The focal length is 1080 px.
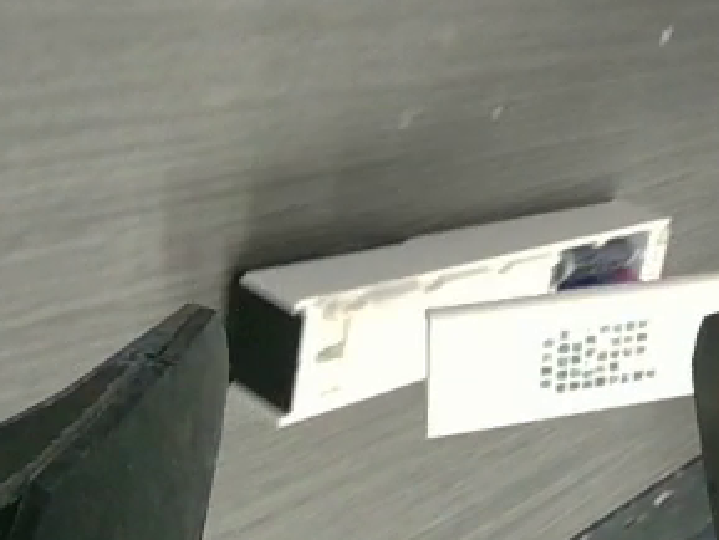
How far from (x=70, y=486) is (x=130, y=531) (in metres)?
0.017

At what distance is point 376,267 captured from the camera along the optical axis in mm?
253

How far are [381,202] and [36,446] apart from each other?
0.176 m

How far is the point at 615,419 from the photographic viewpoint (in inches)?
15.63

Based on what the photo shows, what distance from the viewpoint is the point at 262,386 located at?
0.244 m

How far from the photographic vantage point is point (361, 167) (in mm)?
258

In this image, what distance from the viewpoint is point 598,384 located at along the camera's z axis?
222 millimetres

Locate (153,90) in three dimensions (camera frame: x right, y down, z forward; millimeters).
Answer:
(-39, -35, 212)

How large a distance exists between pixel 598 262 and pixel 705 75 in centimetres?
9.5

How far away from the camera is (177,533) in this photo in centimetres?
12.2

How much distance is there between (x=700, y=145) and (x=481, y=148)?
4.82 inches

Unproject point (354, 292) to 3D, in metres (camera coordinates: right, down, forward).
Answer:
(0.000, 0.004, 0.238)

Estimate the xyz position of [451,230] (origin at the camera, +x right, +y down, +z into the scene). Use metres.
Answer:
(0.025, -0.011, 0.284)

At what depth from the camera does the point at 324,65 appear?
0.783 ft

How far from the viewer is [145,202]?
22.0 centimetres

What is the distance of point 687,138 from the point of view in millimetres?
362

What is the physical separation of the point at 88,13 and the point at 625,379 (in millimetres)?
128

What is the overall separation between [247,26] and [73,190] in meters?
0.048
